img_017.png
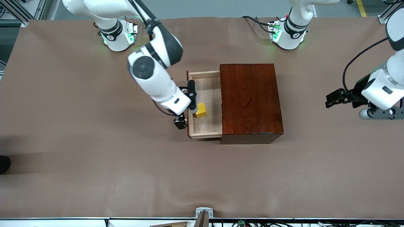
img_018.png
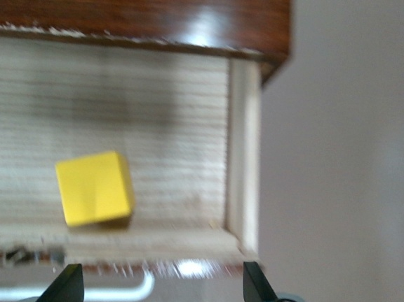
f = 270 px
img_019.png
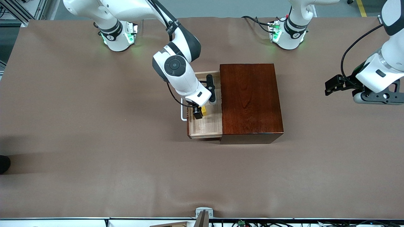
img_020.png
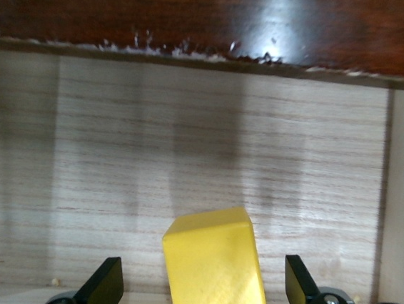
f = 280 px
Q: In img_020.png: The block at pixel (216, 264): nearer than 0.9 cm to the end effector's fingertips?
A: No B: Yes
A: A: No
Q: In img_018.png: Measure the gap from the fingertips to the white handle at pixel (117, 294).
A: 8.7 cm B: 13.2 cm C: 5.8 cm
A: A: 8.7 cm
